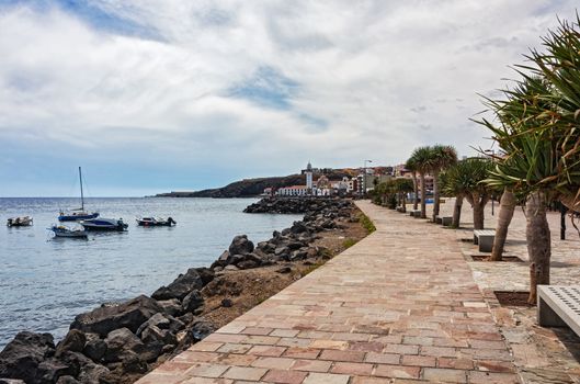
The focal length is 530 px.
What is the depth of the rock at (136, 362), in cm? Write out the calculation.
Opposite edges: (122, 365), (147, 365)
Physical span ≈ 32.3 cm
Apparent span = 147 - 122 = 25 px
Depth = focal length · physical span / apparent span = 530 · 32.3 / 25 = 684.8 cm
